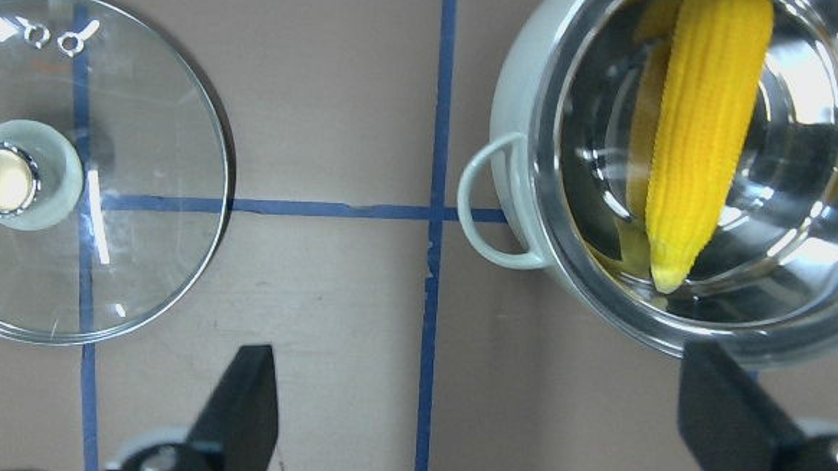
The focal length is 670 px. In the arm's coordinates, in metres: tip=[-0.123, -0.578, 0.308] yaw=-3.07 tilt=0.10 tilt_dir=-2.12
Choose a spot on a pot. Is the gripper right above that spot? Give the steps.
Pot: pixel (779, 288)
Spot straight below the gripper: (427, 201)
Offset right in the picture ≈ 0.201 m
Offset up in the picture ≈ -0.045 m
Picture right, in the arm's axes = (cos(yaw), sin(yaw)) = (cos(-3.07), sin(-3.07)) = (-0.997, -0.072)
Picture up, in the arm's axes = (-sin(yaw), cos(yaw)) = (0.072, -0.997)
Move = offset right × picture right + offset up × picture up = 0.201 × (-0.997, -0.072) + (-0.045) × (0.072, -0.997) = (-0.204, 0.030) m
New position = tip + move = (-0.123, -0.578) + (-0.204, 0.030) = (-0.327, -0.548) m
Distance to move = √((-0.204)² + 0.030²) = 0.206 m
Lined up (within 0.02 m)? 0.206 ≥ 0.02, so no
